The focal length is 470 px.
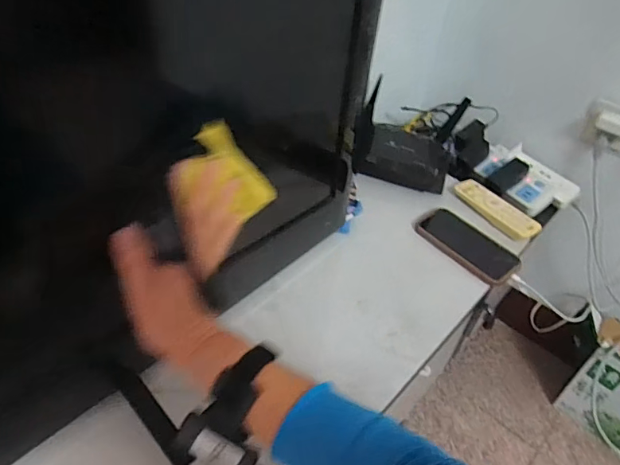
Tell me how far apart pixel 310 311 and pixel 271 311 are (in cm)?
5.2

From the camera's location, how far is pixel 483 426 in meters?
1.00

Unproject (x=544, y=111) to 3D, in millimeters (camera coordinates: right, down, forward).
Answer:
(512, -263, 1010)

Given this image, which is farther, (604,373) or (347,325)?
(604,373)

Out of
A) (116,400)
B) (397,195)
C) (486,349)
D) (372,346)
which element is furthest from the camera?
(486,349)

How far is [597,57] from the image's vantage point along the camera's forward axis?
91.0 centimetres

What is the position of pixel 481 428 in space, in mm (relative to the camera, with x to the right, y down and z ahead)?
(368, 422, 998)

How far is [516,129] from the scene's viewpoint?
3.475 feet

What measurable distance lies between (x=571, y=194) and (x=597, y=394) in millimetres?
426

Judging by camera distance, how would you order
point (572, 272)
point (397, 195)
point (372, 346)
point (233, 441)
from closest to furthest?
1. point (233, 441)
2. point (372, 346)
3. point (397, 195)
4. point (572, 272)

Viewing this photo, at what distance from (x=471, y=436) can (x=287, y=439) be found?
0.77m

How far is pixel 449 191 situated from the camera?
2.693 ft

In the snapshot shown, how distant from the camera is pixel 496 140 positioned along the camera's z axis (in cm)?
92.9

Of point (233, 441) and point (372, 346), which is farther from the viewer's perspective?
point (372, 346)

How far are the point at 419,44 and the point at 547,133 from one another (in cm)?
34.7

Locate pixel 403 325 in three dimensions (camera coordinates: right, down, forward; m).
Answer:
(0.123, 0.122, 0.618)

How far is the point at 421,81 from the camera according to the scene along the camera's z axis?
1077 millimetres

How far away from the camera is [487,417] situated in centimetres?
102.1

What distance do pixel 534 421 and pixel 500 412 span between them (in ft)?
0.24

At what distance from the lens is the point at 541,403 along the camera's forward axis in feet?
3.41

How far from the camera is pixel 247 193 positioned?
18.49 inches

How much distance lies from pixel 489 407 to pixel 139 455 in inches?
31.86

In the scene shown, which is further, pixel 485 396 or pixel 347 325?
pixel 485 396
